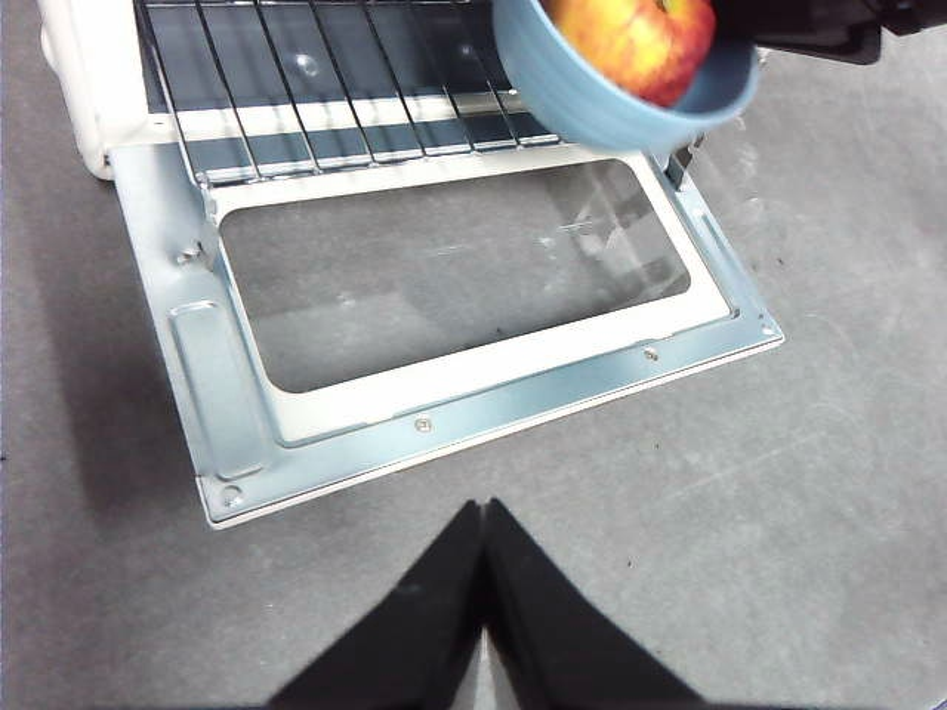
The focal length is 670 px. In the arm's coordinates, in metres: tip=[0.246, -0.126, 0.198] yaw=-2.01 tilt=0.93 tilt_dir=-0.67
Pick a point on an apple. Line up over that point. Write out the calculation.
Apple: pixel (635, 42)
Going straight down, the gripper lands at: (359, 648)
Gap right in the picture ≈ 0.071 m
Gap up in the picture ≈ 0.206 m
Picture right, in the arm's axes = (cos(yaw), sin(yaw)) = (cos(-2.01), sin(-2.01)) = (-0.425, -0.905)
Picture up, in the arm's axes = (-sin(yaw), cos(yaw)) = (0.905, -0.425)
Move = gap right * picture right + gap up * picture up = 0.071 * (-0.425, -0.905) + 0.206 * (0.905, -0.425) = (0.156, -0.152) m
Target = tip + move = (0.246, -0.126) + (0.156, -0.152) = (0.402, -0.278) m
Length of the move = sqrt(0.156^2 + (-0.152)^2) = 0.218 m
Lined up to begin with (within 0.02 m)? 0.218 >= 0.02, so no
